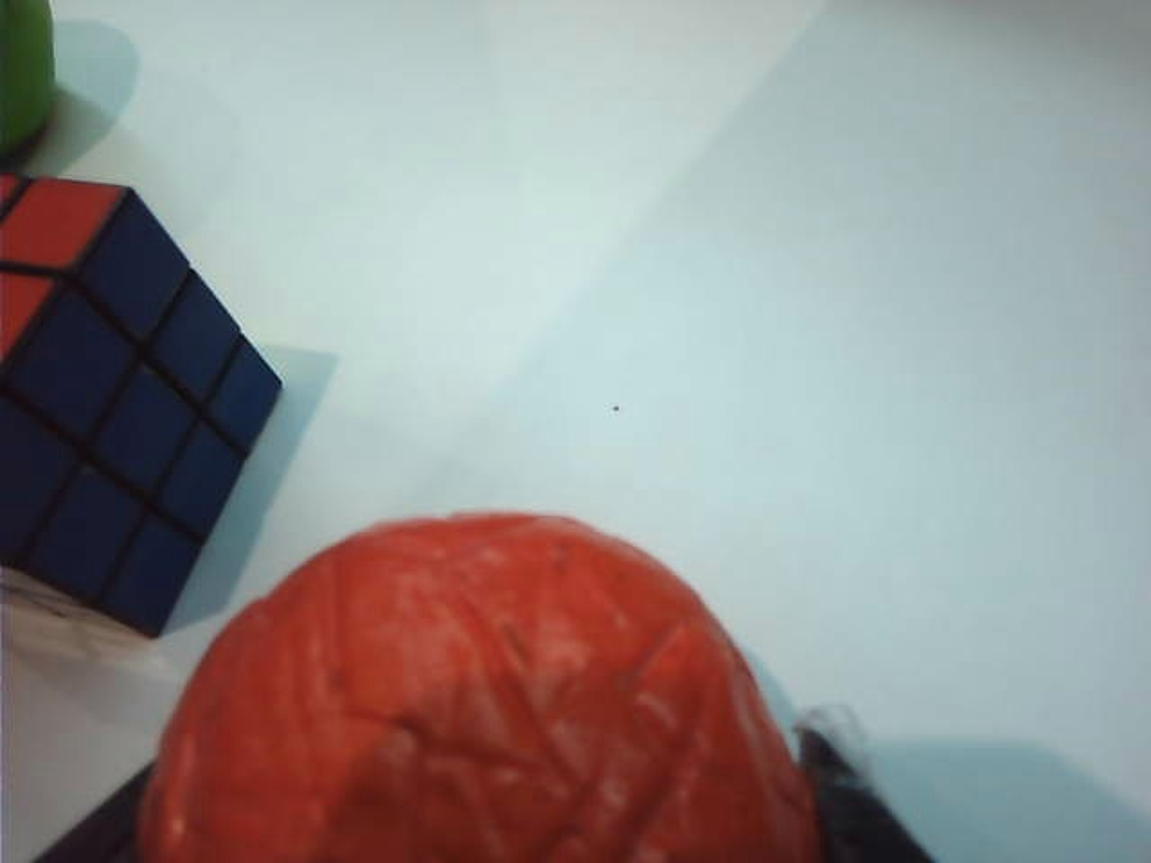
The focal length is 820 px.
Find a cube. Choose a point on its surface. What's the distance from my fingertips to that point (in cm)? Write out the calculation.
Where the fingertips would meet: pixel (509, 747), depth ≈ 9.6 cm
Cube: pixel (137, 394), depth ≈ 13.4 cm
Forward = object depth − fingertip depth = 13.4 − 9.6 = 3.8 cm
Right of the fingertips ≈ -6.4 cm
Down from the fingertips ≈ -4.3 cm
Straight-line distance = √(forward² + right² + down²) = √(3.8² + (-6.4)² + (-4.3)²) = 8.6 cm
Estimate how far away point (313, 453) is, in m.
0.169
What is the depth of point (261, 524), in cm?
16.2
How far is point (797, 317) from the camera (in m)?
0.173
